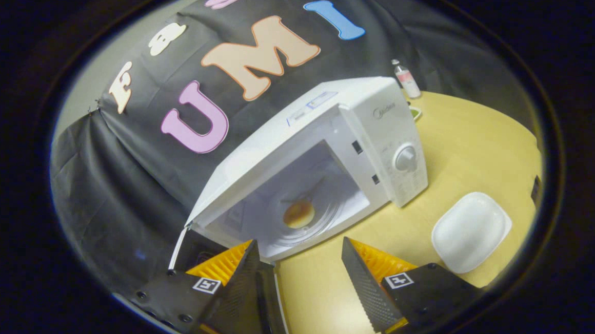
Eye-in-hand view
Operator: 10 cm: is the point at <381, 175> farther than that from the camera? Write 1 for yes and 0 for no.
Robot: 1
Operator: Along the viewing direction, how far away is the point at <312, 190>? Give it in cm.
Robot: 41.7 cm
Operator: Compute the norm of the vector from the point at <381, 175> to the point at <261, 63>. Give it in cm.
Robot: 54.9 cm
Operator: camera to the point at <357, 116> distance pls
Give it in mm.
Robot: 168 mm
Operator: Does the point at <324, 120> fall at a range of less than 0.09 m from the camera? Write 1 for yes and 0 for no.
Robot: 0
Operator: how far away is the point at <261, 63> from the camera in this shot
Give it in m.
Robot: 0.460 m
